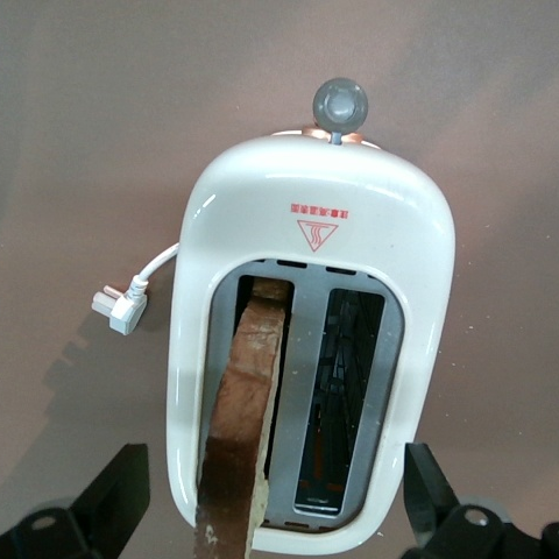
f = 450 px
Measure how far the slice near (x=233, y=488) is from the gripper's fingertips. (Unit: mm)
Something like 21mm.
